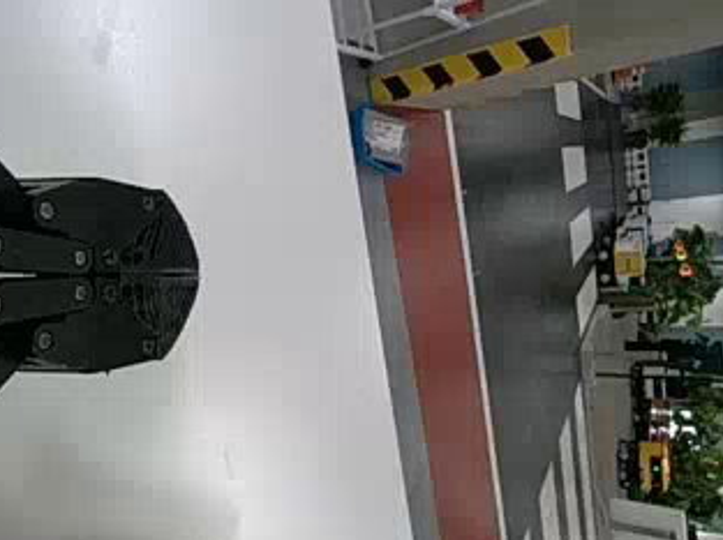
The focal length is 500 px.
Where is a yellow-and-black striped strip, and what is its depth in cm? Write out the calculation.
Pixel: (509, 56)
Endpoints: (372, 92), (568, 41)
Apparent span = √((568 − 372)² + (92 − 41)²) = 203 px
True span ≈ 78.4 cm
Distance = focal length × true span ÷ apparent span = 500 × 78.4 ÷ 203 = 193.1 cm
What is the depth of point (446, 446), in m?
2.674
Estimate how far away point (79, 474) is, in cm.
25.0
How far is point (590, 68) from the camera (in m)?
2.136
